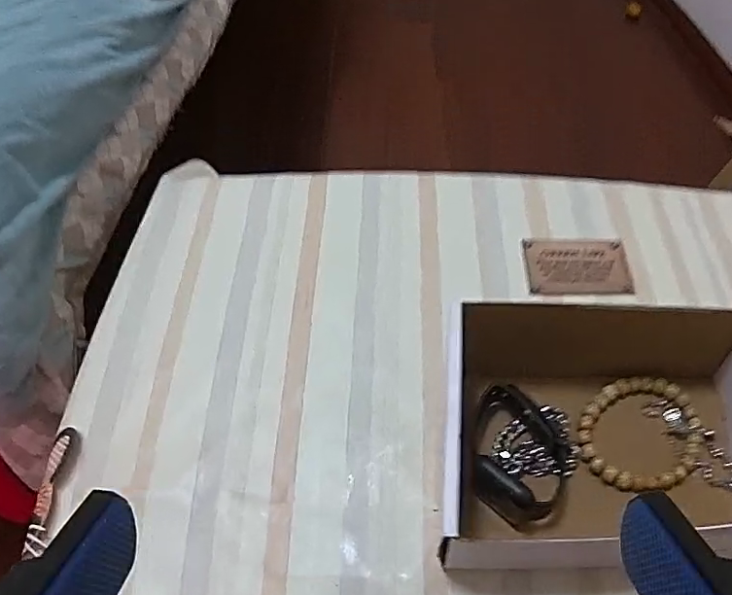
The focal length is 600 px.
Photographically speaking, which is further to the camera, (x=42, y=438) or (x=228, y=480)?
(x=42, y=438)

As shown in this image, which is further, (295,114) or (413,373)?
(295,114)

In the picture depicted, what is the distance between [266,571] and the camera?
0.29 meters

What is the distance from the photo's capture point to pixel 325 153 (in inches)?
46.73

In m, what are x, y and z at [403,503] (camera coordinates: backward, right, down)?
(-0.306, 0.020, 0.110)

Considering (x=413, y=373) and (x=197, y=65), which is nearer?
(x=413, y=373)

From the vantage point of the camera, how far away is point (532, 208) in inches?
16.91

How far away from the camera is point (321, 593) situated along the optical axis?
279mm

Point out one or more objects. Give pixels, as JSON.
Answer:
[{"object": "wooden bead bracelet", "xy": [639, 429]}, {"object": "black band", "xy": [503, 487]}, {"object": "open white cardboard box", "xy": [460, 415]}]

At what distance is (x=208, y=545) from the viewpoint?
0.975 feet

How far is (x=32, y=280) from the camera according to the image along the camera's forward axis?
386 mm

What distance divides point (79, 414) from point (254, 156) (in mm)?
922

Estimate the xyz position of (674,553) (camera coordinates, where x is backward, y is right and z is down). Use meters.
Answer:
(-0.084, 0.052, 0.043)

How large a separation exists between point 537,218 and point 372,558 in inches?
10.44

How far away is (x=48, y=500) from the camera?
0.32 metres

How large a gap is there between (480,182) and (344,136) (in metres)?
0.82

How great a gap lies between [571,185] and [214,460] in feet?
1.07

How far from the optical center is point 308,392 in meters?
0.35
